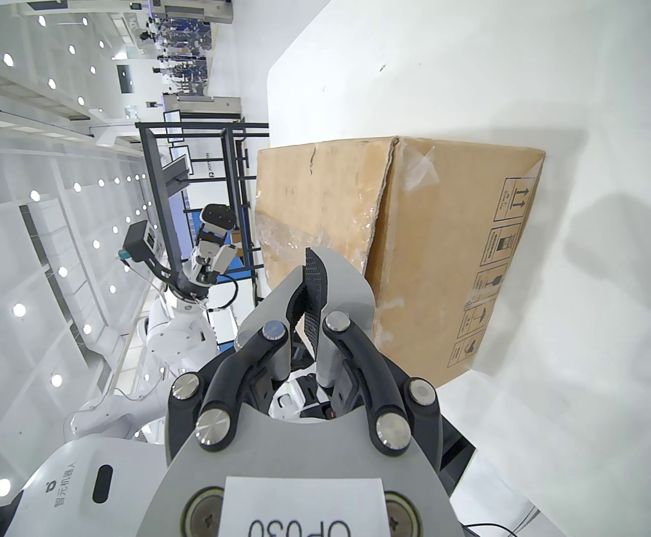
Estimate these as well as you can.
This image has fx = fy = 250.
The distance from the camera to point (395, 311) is 6 inches.
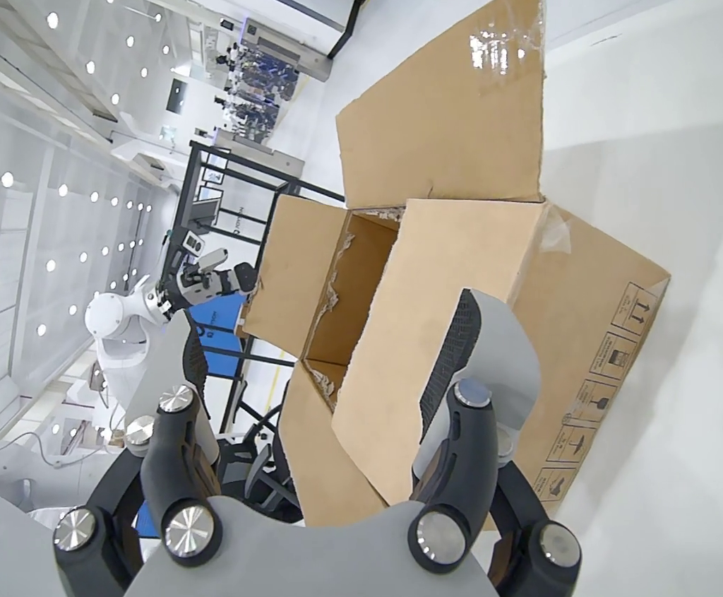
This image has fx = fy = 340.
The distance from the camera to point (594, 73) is 14 inches.
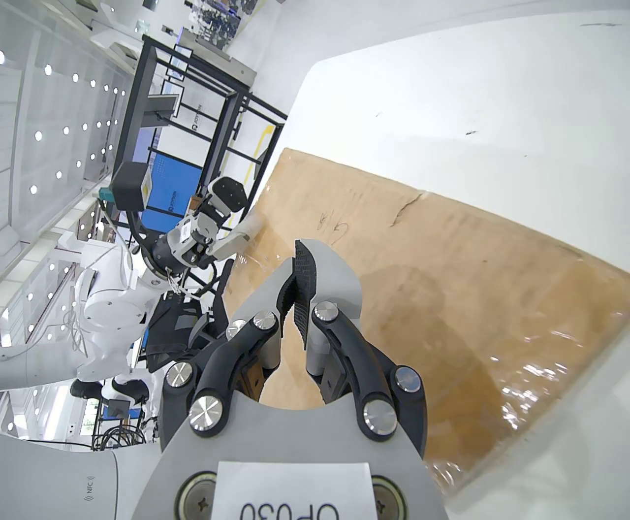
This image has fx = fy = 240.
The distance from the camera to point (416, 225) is 5 inches.
